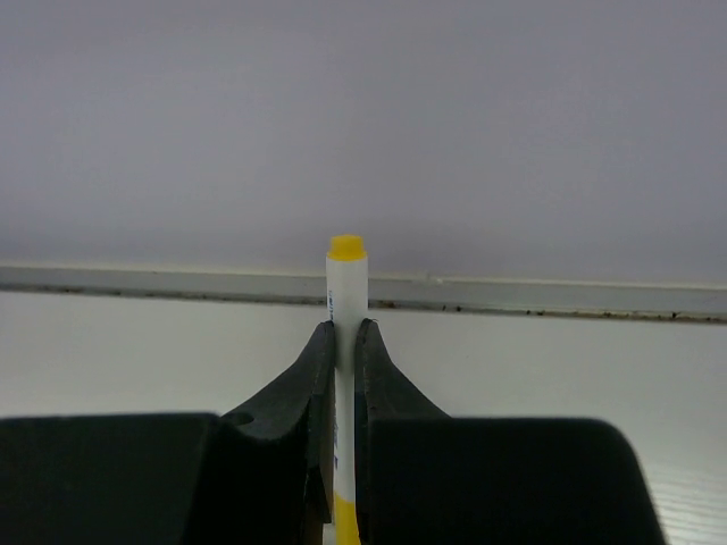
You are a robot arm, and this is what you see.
**What's the distance to the spot at 393,258 from the camera position (centimetres)? A rough figure will do.**
~39cm.

**Is it more than 70cm from the camera to the spot at 528,219? Return a boolean.**
False

**I'm trying to figure out if the spot at 80,158 or the spot at 93,340 is closer to the camera. Which?**
The spot at 80,158.

**How far away does the spot at 205,196 sit from the point where this was shot (centimetres)? A rough figure will do.**
~37cm.

**Range to the spot at 116,405 (centimetres)? A rough figure will do.**
~37cm.

**Can you tell how far the spot at 166,223 is from the camera (centimetres)? A rough figure will do.**
~40cm.

